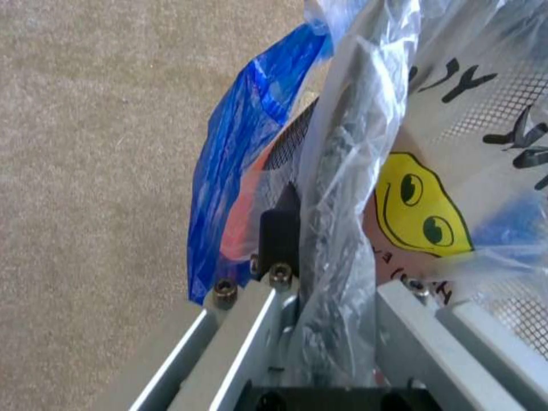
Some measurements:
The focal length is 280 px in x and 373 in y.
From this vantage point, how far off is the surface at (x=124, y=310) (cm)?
34.6 cm

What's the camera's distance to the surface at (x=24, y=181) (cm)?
33.4 cm

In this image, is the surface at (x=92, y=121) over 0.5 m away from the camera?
Nope

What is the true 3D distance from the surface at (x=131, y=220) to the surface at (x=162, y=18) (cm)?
26.9 cm

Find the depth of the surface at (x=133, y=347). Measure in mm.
341 mm

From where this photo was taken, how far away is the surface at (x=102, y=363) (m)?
0.324 m

